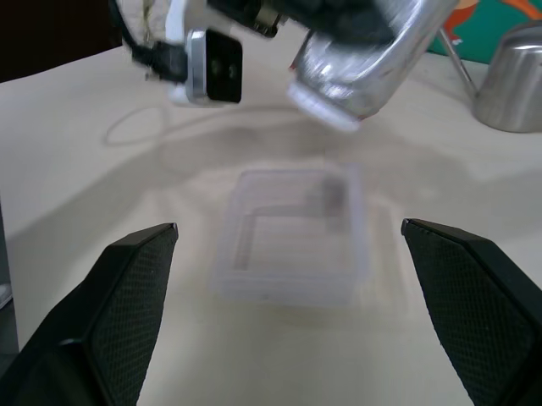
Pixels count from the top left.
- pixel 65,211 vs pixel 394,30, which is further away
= pixel 65,211
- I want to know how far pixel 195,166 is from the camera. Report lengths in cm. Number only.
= 36
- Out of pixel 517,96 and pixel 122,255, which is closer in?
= pixel 122,255
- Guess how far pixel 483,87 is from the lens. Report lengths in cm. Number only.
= 36
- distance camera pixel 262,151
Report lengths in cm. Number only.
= 36
